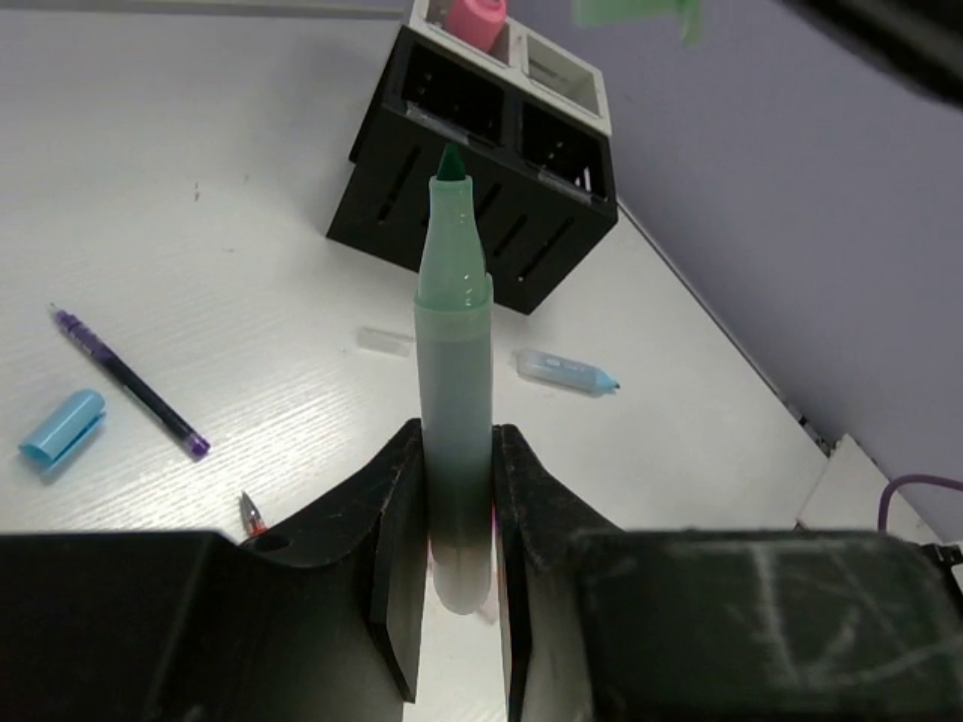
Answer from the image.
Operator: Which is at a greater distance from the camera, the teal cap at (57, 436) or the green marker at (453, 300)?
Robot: The teal cap.
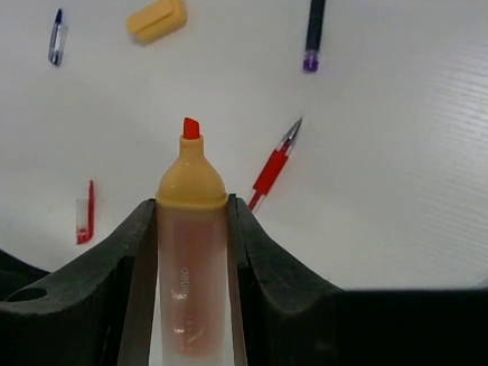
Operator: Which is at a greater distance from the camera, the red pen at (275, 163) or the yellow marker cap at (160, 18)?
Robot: The yellow marker cap.
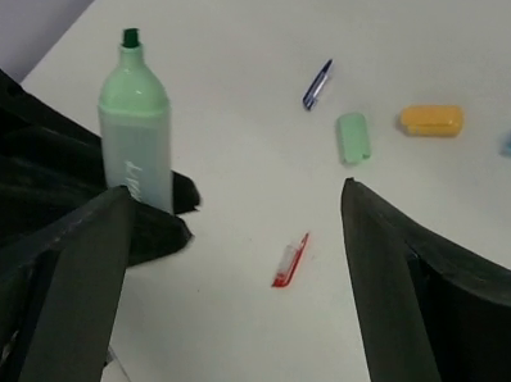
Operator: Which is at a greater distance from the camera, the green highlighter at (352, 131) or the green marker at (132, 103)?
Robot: The green highlighter.
